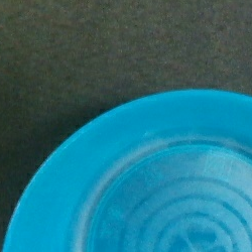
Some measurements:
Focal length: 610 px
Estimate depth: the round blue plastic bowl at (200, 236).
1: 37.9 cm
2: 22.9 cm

2

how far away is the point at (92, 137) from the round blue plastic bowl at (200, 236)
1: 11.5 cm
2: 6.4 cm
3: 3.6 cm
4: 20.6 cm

2

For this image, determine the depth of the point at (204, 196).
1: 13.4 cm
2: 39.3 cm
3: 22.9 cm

3

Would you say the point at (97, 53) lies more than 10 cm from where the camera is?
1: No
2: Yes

2

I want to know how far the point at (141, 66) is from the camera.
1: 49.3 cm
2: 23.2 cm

2

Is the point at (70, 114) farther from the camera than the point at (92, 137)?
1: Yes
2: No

1

